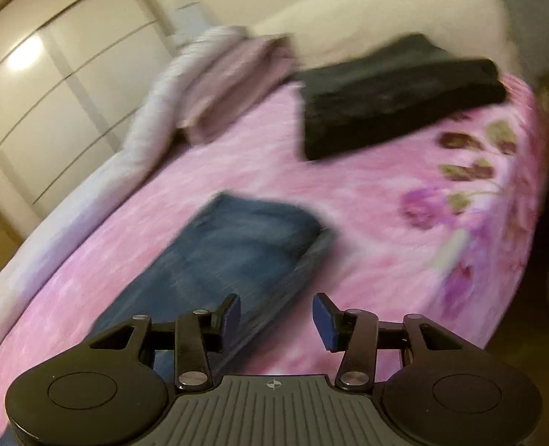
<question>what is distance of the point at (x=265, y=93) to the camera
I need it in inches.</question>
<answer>around 28.5 inches</answer>
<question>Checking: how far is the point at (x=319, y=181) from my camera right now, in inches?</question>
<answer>around 12.8 inches</answer>
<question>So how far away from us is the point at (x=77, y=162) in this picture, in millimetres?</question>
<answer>around 1579 millimetres</answer>
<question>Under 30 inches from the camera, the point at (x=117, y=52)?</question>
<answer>no</answer>
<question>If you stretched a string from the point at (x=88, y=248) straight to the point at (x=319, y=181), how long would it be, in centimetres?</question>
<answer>around 67.4 centimetres</answer>
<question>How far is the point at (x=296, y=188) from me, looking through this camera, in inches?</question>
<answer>around 13.4 inches</answer>
